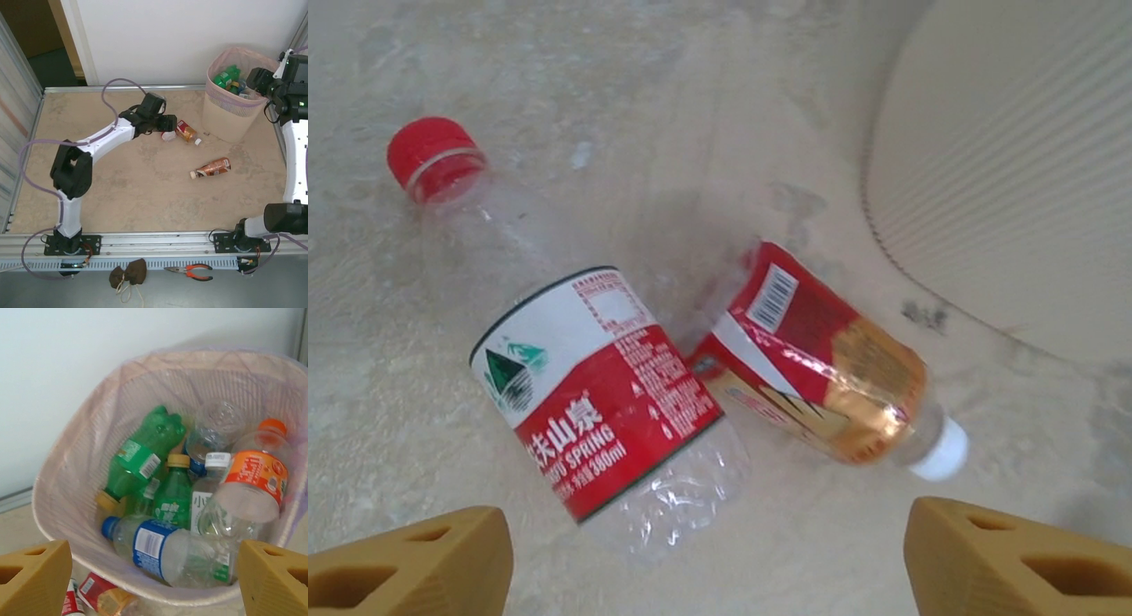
> What distance along the pointing axis separates the jaws from the amber bottle at (836, 374), in m?
0.104
> How far should you strafe to line up with the amber bottle at (836, 374), in m?
right: 0.049
